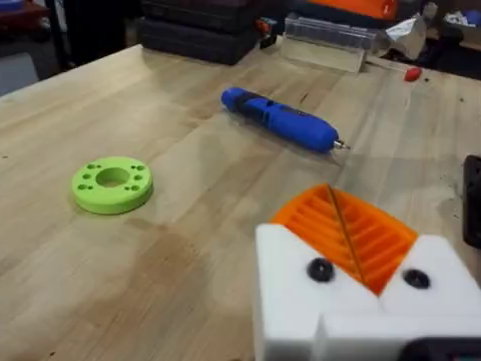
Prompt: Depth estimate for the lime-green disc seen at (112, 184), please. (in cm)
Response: 44.1 centimeters.

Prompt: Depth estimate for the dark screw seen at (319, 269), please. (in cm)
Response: 13.7 centimeters.

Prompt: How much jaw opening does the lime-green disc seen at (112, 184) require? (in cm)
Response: 8.9 centimeters.

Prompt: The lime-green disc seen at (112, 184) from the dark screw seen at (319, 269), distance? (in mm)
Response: 356 millimeters.

